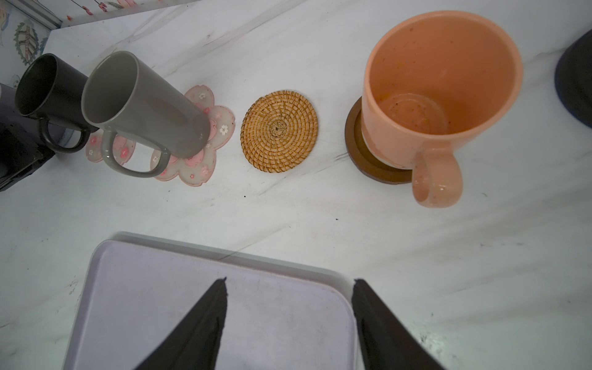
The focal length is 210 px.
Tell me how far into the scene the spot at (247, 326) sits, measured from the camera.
Approximately 23.3cm

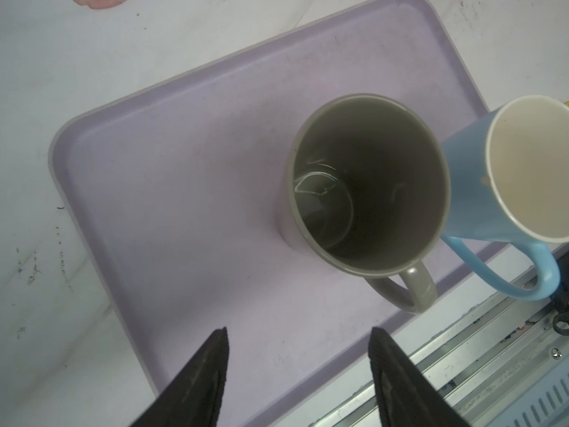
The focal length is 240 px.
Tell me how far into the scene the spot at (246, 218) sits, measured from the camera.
Approximately 21.0cm

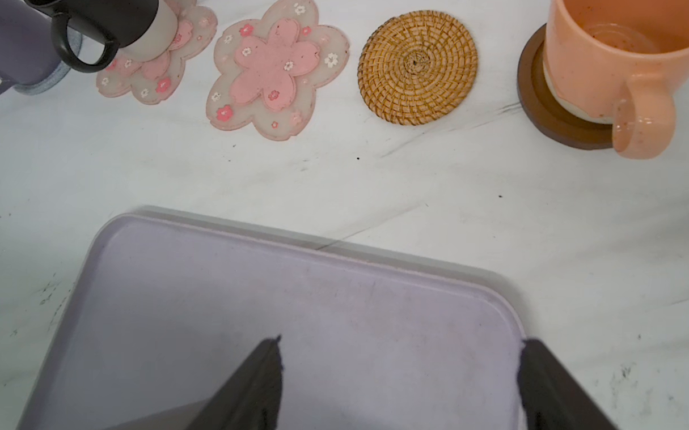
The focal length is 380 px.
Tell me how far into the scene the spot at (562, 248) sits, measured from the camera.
Approximately 25.1cm

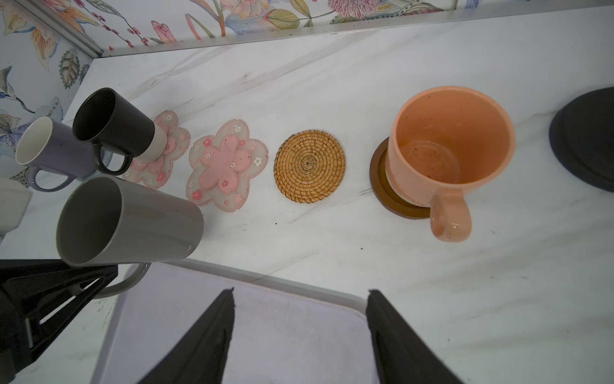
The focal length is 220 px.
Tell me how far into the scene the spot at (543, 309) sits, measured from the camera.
Approximately 20.8cm

